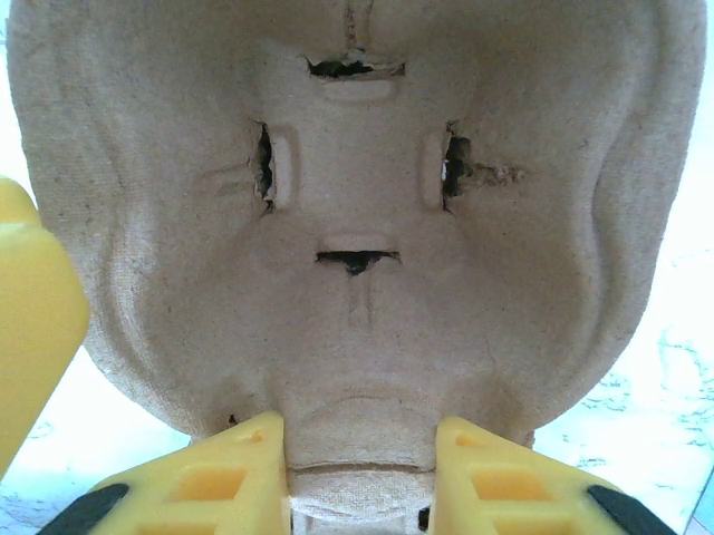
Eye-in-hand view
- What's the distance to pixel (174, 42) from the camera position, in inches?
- Around 3.1 inches.
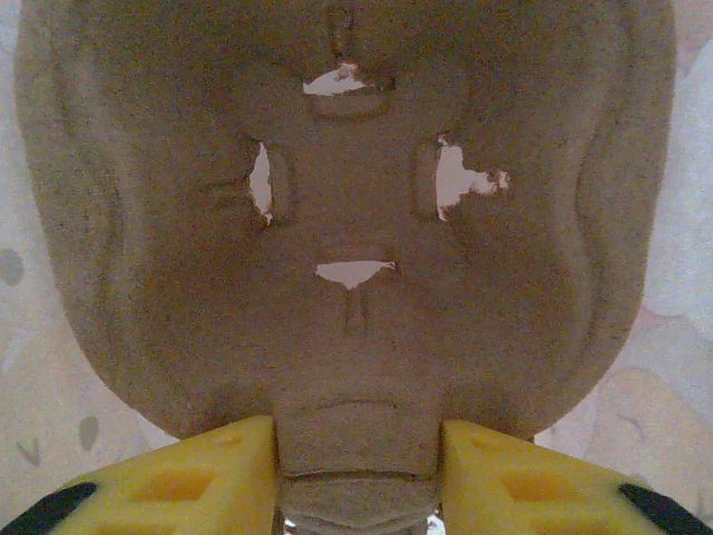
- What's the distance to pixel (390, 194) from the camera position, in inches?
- Around 4.6 inches.
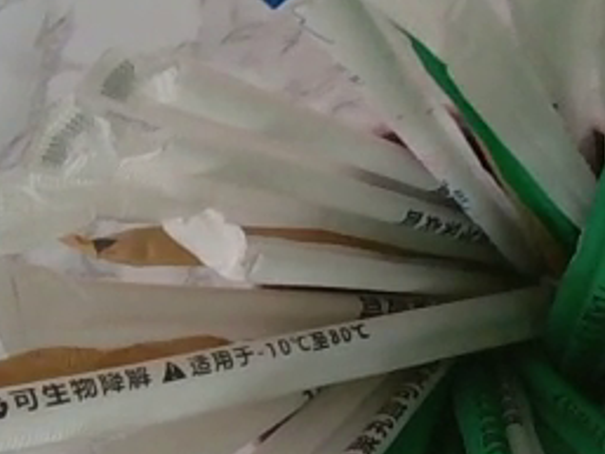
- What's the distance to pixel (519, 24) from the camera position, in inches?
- Around 4.9 inches.
